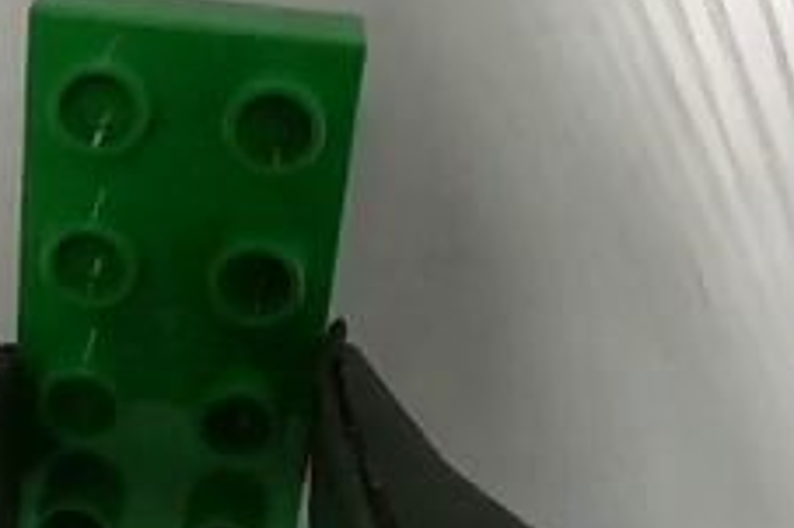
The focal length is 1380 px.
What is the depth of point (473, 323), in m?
0.184
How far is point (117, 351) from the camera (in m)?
0.139
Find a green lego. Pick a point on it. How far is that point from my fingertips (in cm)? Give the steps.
Where the fingertips would meet: at (170, 376), depth ~ 14.9 cm
Green lego: at (183, 117), depth ~ 13.0 cm
Ahead = object depth - fingertip depth = 13.0 - 14.9 = -1.9 cm
Right of the fingertips ~ 0.2 cm
Down from the fingertips ~ -2.7 cm
Straight-line distance = sqrt(ahead**2 + right**2 + down**2) = sqrt((-1.9)**2 + 0.2**2 + (-2.7)**2) = 3.3 cm
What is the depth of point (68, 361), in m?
0.138
